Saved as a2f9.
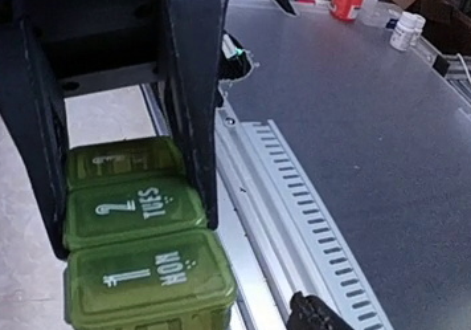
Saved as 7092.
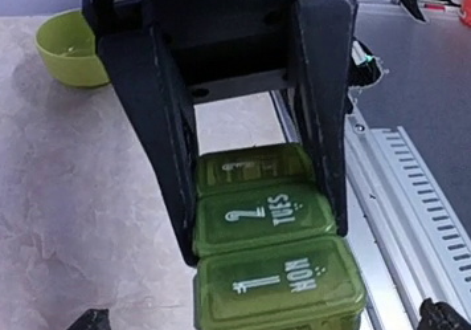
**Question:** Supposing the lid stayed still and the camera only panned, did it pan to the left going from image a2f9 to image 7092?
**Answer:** Yes

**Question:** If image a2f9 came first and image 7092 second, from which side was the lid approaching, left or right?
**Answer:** Left

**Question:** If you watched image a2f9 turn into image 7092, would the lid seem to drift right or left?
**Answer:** Right

